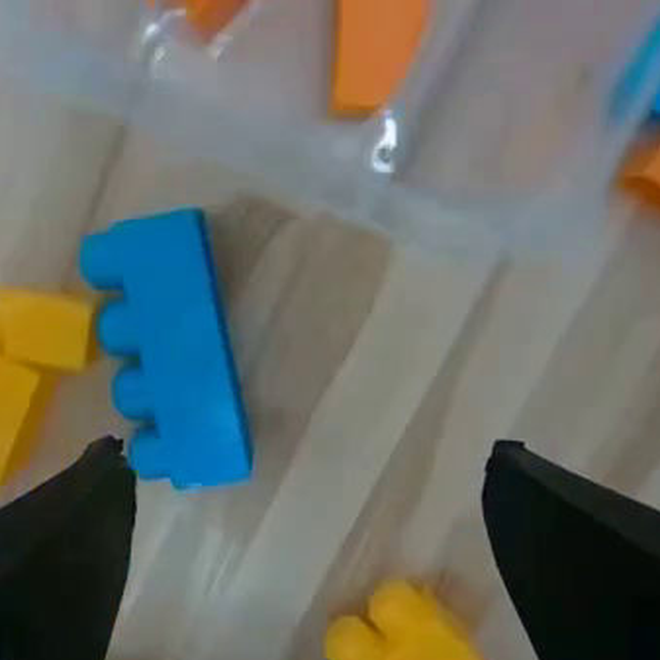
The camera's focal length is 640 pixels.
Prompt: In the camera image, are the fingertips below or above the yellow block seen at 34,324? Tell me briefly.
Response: The fingertips appear below the yellow block seen at 34,324 in the camera image.

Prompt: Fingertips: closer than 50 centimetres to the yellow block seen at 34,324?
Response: Yes.

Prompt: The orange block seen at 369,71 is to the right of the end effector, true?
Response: Yes.

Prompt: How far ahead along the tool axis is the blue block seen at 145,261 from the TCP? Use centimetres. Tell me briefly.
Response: 18.1 centimetres ahead.

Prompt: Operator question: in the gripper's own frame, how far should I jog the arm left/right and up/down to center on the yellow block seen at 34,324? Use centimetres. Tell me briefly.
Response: Shift 11.1 centimetres left and 2.8 centimetres down.

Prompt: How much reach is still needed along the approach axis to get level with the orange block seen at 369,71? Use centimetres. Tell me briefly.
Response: That'd be 18.3 centimetres.

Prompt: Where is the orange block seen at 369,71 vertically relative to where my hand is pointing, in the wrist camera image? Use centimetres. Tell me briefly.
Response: Looks like 7.7 centimetres up.

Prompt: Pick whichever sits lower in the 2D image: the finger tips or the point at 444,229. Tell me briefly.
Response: The finger tips are lower in the 2D image.

